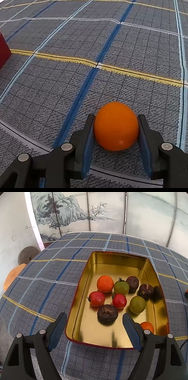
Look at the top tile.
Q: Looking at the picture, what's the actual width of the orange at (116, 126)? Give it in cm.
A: about 3 cm
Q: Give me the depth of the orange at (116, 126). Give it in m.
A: about 0.10 m
